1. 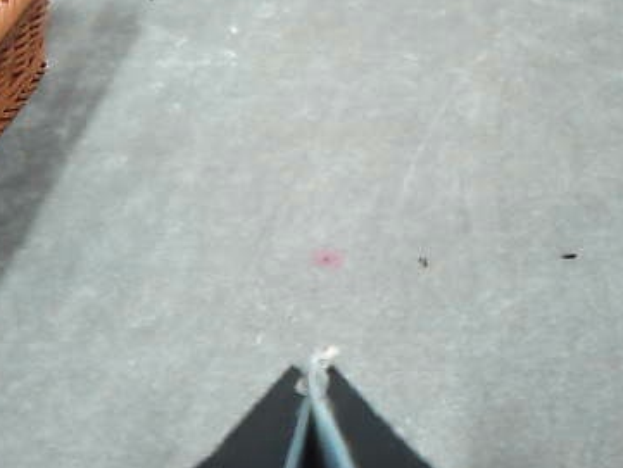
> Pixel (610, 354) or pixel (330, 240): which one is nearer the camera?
pixel (610, 354)
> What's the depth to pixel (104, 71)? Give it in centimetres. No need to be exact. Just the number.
42
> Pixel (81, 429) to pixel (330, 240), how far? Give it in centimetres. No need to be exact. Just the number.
11
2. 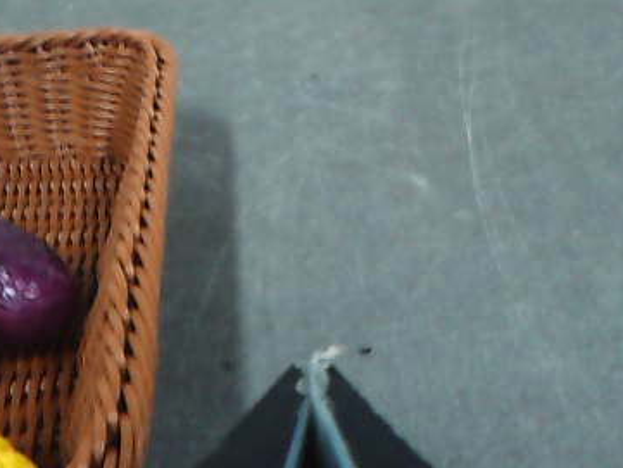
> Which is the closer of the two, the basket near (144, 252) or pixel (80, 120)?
basket near (144, 252)
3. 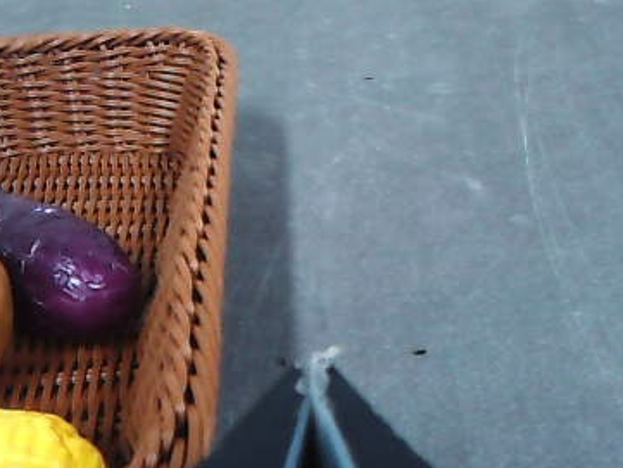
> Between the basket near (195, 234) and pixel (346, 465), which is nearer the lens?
pixel (346, 465)
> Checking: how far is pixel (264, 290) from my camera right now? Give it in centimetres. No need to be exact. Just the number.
33
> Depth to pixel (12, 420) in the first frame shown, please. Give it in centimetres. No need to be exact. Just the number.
26
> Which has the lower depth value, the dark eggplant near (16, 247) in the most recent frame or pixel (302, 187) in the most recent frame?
dark eggplant near (16, 247) in the most recent frame
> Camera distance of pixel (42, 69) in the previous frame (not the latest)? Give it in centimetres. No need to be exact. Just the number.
38
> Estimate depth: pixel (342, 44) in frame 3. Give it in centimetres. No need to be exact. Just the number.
53
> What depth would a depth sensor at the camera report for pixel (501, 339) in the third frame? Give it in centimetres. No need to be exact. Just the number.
30
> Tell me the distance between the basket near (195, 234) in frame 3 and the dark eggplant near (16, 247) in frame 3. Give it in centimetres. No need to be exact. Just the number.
6
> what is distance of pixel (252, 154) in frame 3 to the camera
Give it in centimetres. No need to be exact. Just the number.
42
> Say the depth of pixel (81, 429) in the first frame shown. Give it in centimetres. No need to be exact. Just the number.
25
